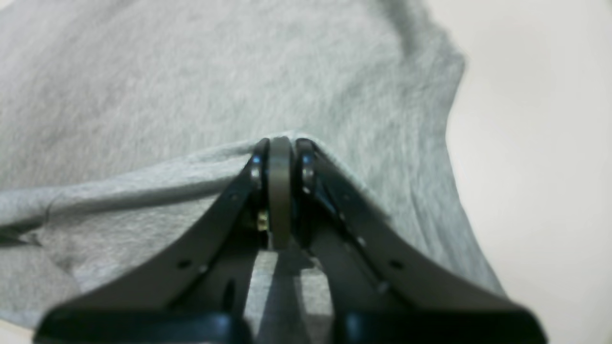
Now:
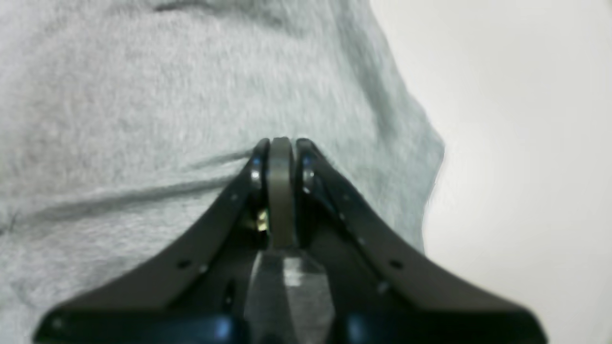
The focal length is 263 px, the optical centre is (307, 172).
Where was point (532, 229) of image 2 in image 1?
[552, 136]
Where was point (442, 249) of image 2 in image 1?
[464, 156]
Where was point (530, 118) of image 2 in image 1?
[544, 44]
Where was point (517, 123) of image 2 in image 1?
[532, 48]
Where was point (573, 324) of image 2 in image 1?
[599, 218]
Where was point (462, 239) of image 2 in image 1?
[483, 147]
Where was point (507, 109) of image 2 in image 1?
[521, 37]
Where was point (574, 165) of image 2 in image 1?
[591, 80]
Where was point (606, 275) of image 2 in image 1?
out of view
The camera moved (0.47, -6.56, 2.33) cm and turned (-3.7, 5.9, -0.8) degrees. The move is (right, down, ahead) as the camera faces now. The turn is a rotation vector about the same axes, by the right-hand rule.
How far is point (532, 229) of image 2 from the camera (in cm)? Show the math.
In image 1: (552, 136)
Lens distortion: small
Without the rotation = (552, 136) rotated by (3.7, -5.9, 0.8) degrees = (508, 125)
Shift in y = 125 - 229 = -104 px
Pixels from centre = 125 - 172 = -47 px
Depth = (focal length * move down - pixels from centre * move ahead) / shift = (263 * (-6.56) - (-47) * 2.33) / (-104) = (-1725.28 - (-109.51)) / (-104) = -1615.77 / (-104) = 15.5 cm
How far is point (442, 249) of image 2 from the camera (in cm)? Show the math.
In image 1: (464, 156)
Lens distortion: small
Without the rotation = (464, 156) rotated by (3.7, -5.9, 0.8) degrees = (430, 142)
Shift in y = 142 - 249 = -107 px
Pixels from centre = 142 - 172 = -30 px
Depth = (focal length * move down - pixels from centre * move ahead) / shift = (263 * (-6.56) - (-30) * 2.33) / (-107) = (-1725.28 - (-69.9)) / (-107) = -1655.38 / (-107) = 15.5 cm
